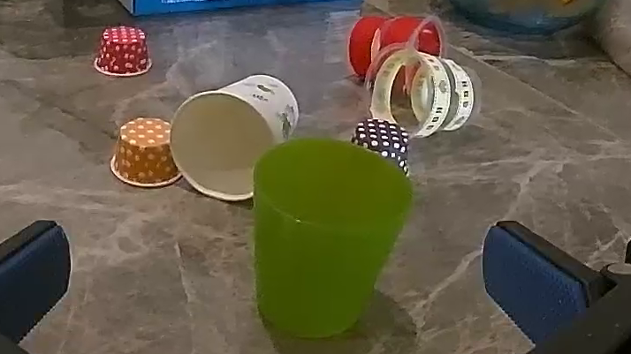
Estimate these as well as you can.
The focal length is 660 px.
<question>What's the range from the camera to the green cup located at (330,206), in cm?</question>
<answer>30.9 centimetres</answer>
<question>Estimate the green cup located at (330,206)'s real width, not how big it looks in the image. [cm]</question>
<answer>6.3 centimetres</answer>
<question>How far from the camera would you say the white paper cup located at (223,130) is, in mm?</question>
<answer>394 millimetres</answer>
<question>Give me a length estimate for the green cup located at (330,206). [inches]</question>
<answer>3.8 inches</answer>
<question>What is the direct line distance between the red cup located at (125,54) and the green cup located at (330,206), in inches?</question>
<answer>11.4 inches</answer>
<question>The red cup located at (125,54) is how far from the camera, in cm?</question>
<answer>54.1 centimetres</answer>
